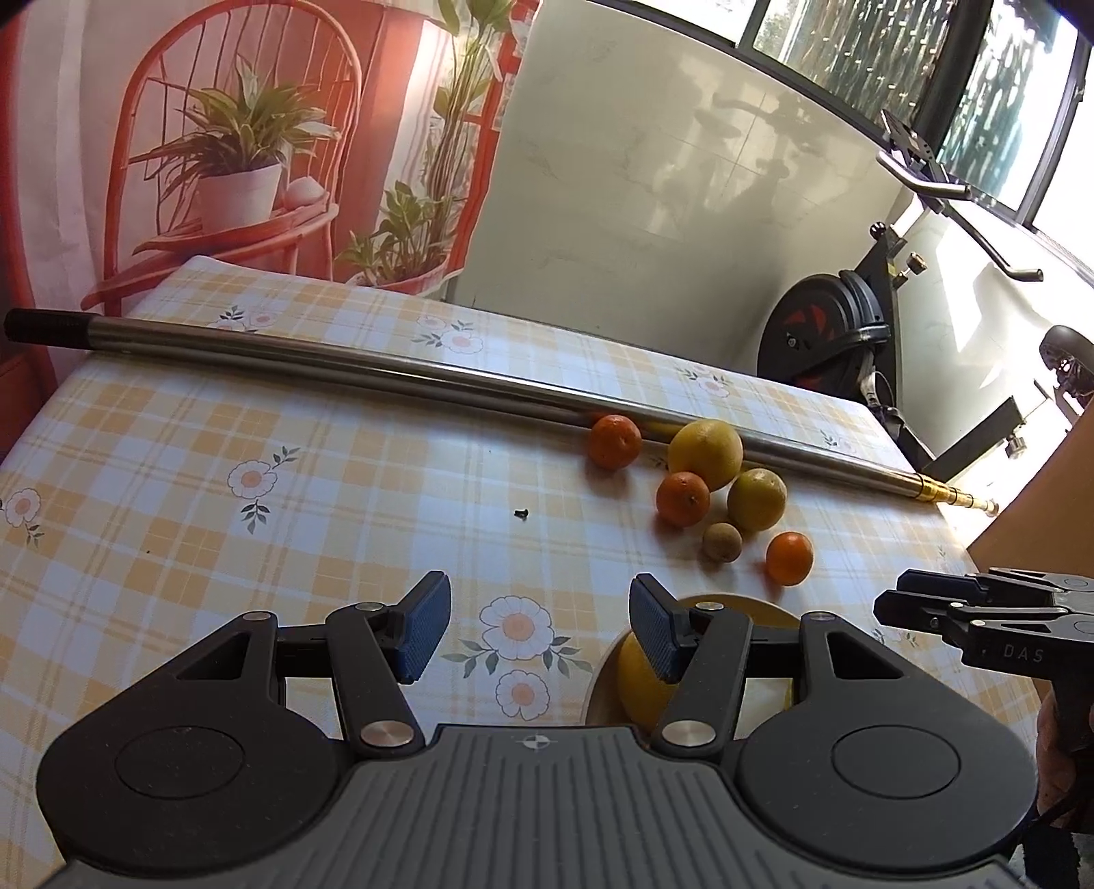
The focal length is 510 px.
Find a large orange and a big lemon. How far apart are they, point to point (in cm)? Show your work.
Large orange: at (613, 440), depth: about 35.5 cm
Big lemon: at (708, 448), depth: about 34.9 cm
Offset in the image plane: about 6.8 cm
Depth offset = 35.5 - 34.9 = 0.6 cm
Distance = sqrt(offset in the image plane^2 + depth offset^2) = sqrt(6.8^2 + 0.6^2) = 6.8 cm
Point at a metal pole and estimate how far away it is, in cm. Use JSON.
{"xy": [203, 347], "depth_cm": 31.6}
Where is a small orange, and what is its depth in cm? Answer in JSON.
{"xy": [792, 550], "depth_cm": 32.3}
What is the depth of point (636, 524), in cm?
34.1
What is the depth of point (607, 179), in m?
1.238
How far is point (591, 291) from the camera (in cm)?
147.6
